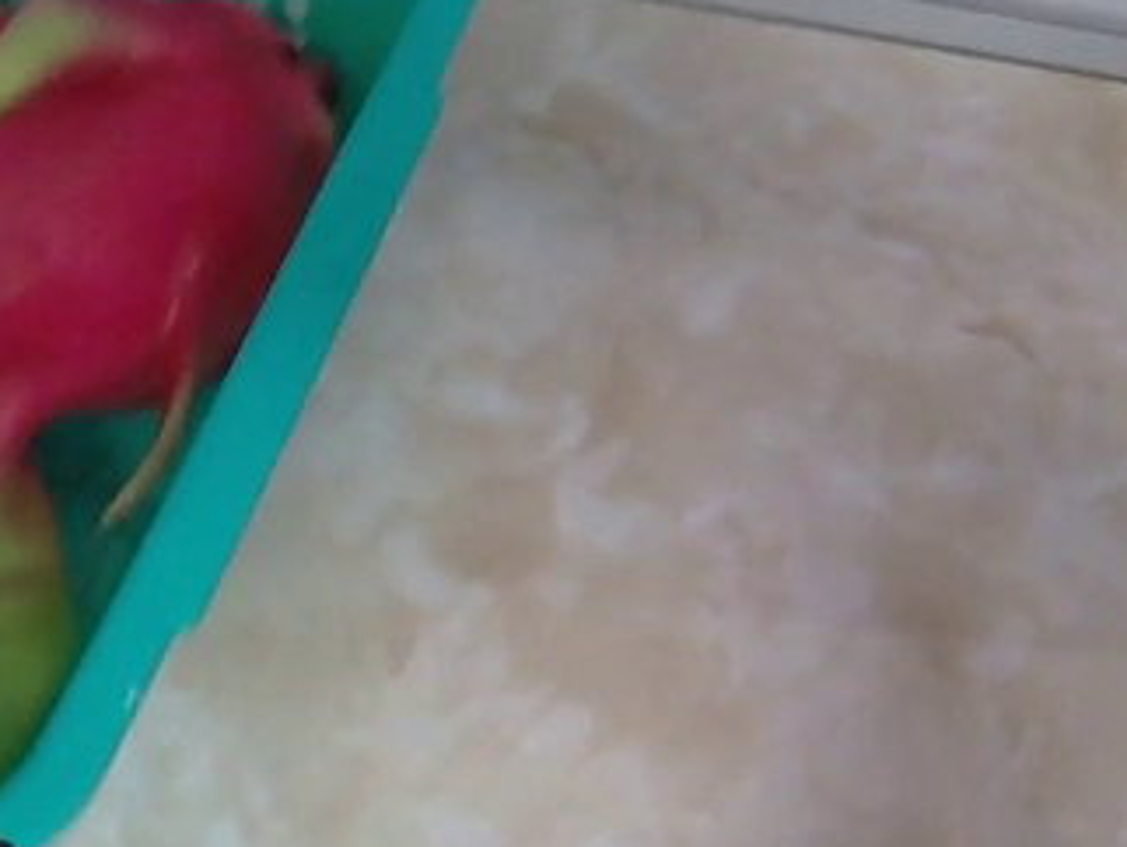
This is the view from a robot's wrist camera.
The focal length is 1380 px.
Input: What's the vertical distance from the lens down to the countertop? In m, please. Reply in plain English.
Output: The camera is 0.378m above the countertop.
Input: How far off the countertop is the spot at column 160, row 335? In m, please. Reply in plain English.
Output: Relative to the countertop, the height of the spot at column 160, row 335 is 0.070m.
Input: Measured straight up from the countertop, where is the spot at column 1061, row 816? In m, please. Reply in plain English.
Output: Measured up from the countertop, the spot at column 1061, row 816 is at 0.000m.
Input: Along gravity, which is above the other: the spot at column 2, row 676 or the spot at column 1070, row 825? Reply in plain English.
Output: Of the spot at column 2, row 676 and the spot at column 1070, row 825, the spot at column 2, row 676 is higher.
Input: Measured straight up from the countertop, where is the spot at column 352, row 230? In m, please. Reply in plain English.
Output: The spot at column 352, row 230 is 0.104m above the countertop.
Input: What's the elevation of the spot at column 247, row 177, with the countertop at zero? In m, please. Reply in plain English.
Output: Measured up from the countertop, the spot at column 247, row 177 is at 0.084m.
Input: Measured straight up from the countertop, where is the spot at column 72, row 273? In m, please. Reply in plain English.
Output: The spot at column 72, row 273 is 0.089m above the countertop.
